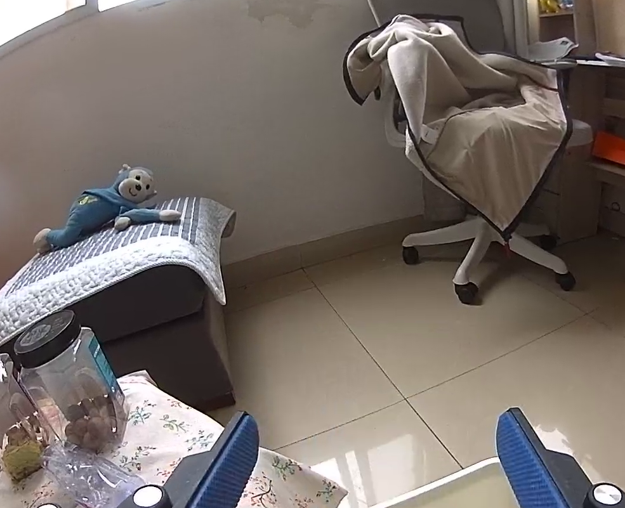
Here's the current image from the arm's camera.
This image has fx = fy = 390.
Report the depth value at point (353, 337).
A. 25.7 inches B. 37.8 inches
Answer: B
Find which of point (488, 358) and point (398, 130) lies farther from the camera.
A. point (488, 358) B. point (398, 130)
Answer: B
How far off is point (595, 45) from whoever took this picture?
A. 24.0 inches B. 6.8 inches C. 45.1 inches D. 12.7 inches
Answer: C
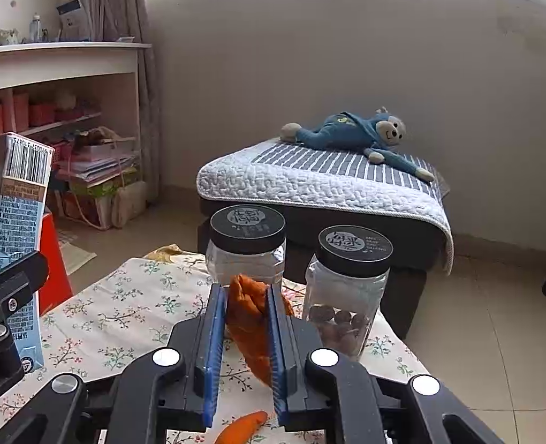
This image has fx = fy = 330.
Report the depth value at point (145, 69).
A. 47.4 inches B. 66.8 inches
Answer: A
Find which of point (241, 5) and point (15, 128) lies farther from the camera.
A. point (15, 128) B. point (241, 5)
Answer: B
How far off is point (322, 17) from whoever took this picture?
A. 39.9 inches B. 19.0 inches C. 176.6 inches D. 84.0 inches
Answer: A
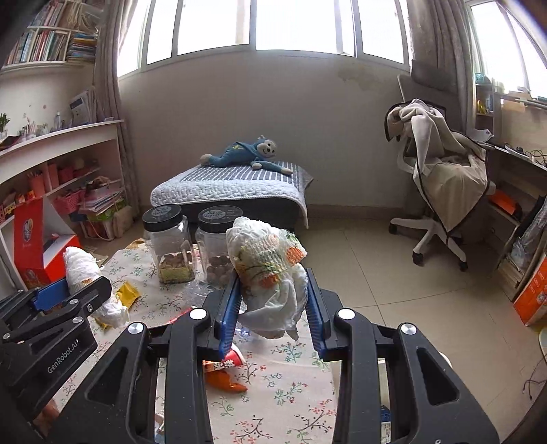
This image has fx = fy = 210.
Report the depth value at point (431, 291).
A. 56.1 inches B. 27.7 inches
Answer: B
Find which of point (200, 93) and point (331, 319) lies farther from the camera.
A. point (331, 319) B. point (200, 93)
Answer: B
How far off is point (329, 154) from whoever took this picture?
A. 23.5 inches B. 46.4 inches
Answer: B
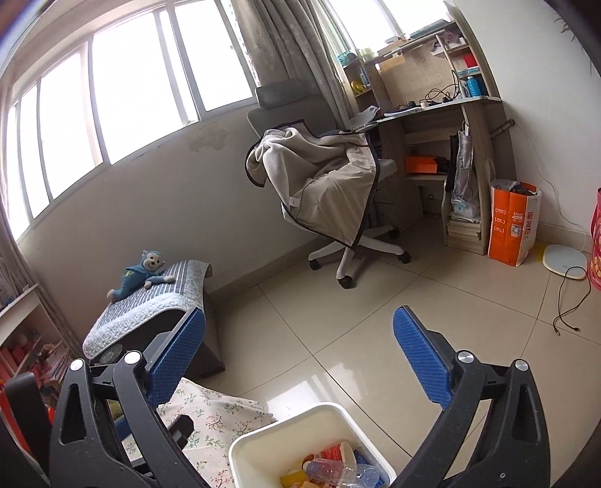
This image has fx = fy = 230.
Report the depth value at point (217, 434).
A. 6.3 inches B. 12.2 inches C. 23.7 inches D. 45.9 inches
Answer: B
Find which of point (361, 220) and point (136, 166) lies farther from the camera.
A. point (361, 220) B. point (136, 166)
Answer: B
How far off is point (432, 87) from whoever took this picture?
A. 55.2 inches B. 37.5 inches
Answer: B
